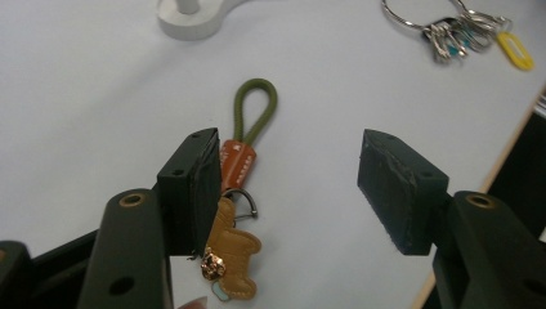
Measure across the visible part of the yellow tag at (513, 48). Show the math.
Actual size ≈ 4.6 cm
Edges: (502, 32), (529, 70)
Size in pixels = √((529 - 502)² + (70 - 32)²) = 47 px
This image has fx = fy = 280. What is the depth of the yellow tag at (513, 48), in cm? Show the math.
Distance from the camera = focal length · actual size / size in pixels = 280 · 4.6 / 47 = 27.4 cm
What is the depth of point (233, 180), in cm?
18.4
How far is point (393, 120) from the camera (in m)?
0.227
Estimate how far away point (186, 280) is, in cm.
16.6
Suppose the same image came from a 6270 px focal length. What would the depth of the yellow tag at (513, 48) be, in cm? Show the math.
Distance from the camera = focal length · actual size / size in pixels = 6270 · 4.6 / 47 = 613.7 cm
